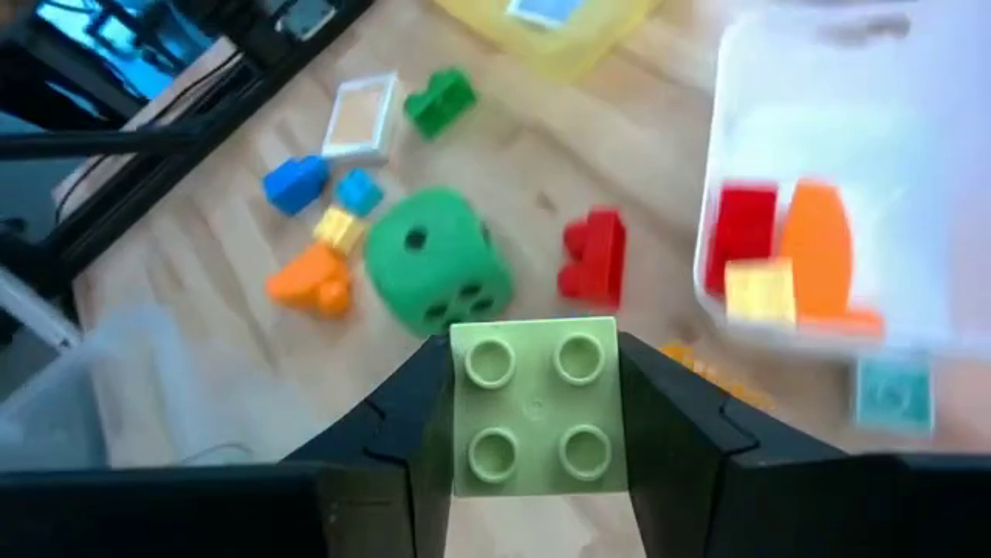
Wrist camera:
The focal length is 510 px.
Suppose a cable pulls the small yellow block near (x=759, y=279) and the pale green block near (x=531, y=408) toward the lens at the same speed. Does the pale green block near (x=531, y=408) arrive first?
Yes.

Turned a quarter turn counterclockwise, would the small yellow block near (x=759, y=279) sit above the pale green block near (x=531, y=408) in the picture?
Yes.

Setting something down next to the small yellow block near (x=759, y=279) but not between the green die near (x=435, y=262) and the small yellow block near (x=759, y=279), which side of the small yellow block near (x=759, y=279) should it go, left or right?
Right.

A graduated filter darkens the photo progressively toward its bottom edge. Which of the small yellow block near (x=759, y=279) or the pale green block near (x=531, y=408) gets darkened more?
The pale green block.

